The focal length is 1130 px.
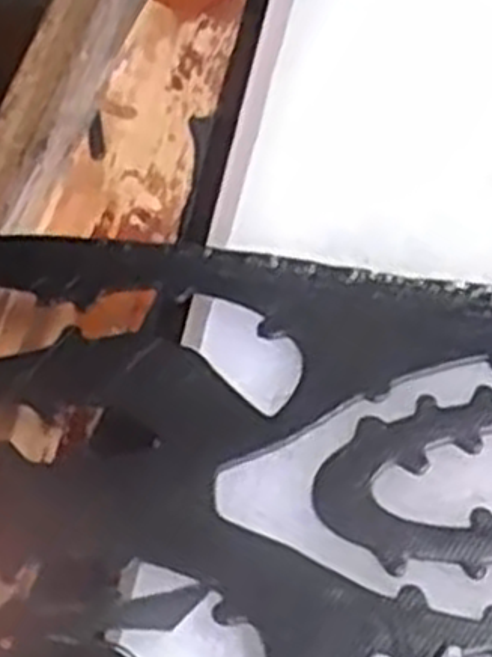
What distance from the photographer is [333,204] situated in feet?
1.579

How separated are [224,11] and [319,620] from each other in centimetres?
37.0

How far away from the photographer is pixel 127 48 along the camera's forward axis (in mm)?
596

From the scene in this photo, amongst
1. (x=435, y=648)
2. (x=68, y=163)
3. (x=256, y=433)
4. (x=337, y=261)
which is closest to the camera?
(x=435, y=648)

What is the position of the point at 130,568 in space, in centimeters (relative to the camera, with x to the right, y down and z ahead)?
(-3.9, 8.1, 37.8)

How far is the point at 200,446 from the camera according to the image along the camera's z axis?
1.341 feet

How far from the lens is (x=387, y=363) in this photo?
17.10 inches

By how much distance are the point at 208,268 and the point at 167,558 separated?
0.430 ft

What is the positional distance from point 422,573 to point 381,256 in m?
0.139

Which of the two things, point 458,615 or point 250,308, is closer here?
point 458,615

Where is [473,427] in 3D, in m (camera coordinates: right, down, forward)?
(0.084, 0.037, 0.422)

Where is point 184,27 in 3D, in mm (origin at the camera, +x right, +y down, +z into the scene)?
(-33, -161, 614)

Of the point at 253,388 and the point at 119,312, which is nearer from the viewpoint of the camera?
the point at 253,388

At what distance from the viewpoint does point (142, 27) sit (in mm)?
613

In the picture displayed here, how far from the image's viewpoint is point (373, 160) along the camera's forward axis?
0.503m

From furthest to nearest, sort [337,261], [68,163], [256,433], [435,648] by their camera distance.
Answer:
[68,163] > [337,261] > [256,433] > [435,648]

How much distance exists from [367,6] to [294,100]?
0.085 meters

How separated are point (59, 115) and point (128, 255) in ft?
0.375

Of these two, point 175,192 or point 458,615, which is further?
point 175,192

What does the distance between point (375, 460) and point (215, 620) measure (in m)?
0.086

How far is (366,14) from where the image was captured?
0.581 meters

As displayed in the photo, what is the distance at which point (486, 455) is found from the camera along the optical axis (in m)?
0.420

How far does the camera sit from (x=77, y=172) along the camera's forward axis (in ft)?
1.771
